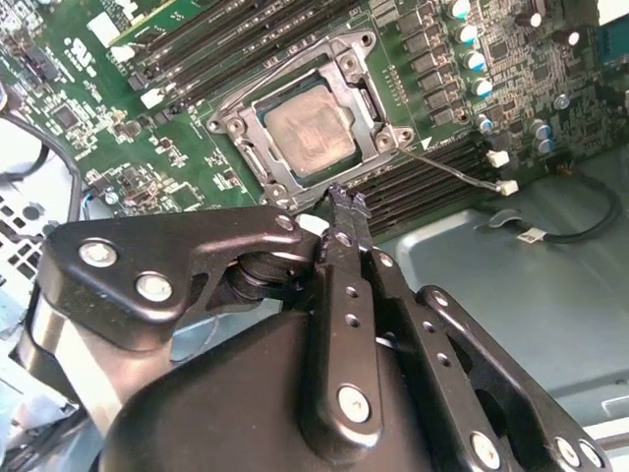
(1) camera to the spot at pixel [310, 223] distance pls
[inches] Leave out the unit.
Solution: 5.1
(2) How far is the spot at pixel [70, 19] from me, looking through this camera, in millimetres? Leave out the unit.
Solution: 194
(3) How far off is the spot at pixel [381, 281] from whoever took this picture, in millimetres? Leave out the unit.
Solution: 110
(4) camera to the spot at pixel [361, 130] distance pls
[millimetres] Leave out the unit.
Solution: 214
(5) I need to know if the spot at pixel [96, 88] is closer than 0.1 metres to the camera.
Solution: no
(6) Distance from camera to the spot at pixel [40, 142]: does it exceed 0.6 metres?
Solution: no
